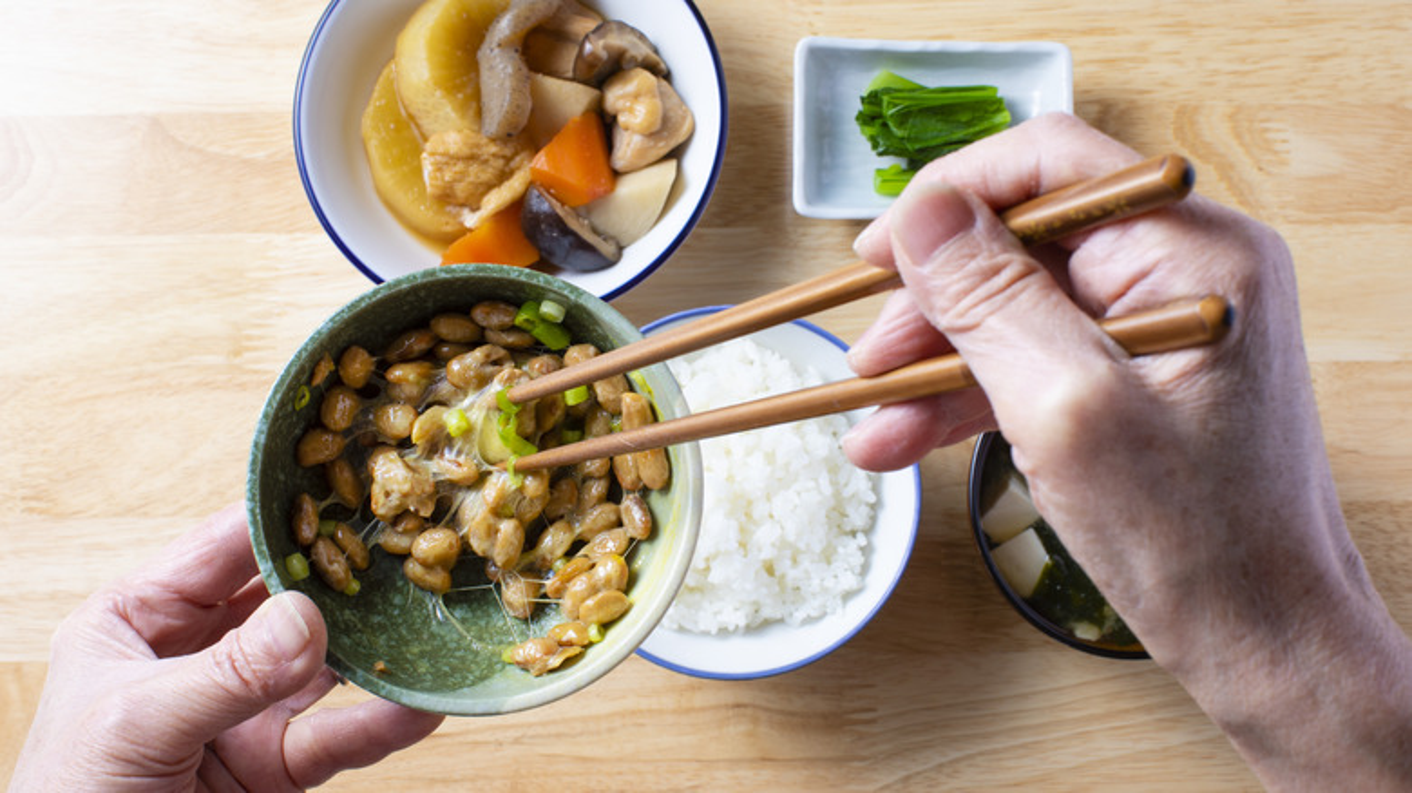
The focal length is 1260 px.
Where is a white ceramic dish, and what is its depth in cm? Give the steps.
Position in the image: (877, 574)
Edge pixels: (768, 676), (844, 346)
Size in pixels = √((844 − 768)² + (676 − 346)²) = 339 px
Actual size ≈ 11.5 cm
Distance from the camera = focal length × actual size / size in pixels = 1260 × 11.5 / 339 = 42.7 cm
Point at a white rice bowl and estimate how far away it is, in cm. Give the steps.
Position in the image: (781, 518)
Edge pixels: (773, 674), (791, 323)
Size in pixels = √((791 − 773)² + (674 − 323)²) = 351 px
Actual size ≈ 12.1 cm
Distance from the camera = focal length × actual size / size in pixels = 1260 × 12.1 / 351 = 43.4 cm
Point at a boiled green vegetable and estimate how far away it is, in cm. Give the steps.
Position in the image: (924, 122)
Edge pixels: (864, 136), (1003, 104)
Size in pixels = √((1003 − 864)² + (136 − 104)²) = 143 px
Actual size ≈ 5.3 cm
Distance from the camera = focal length × actual size / size in pixels = 1260 × 5.3 / 143 = 46.7 cm
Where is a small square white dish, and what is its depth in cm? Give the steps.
Position in the image: (920, 62)
Edge pixels: (793, 145), (1065, 47)
Size in pixels = √((1065 − 793)² + (145 − 47)²) = 289 px
Actual size ≈ 10.7 cm
Distance from the camera = focal length × actual size / size in pixels = 1260 × 10.7 / 289 = 46.7 cm
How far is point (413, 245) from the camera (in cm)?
45.6
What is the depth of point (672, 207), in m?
0.445
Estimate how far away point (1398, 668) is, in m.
0.329
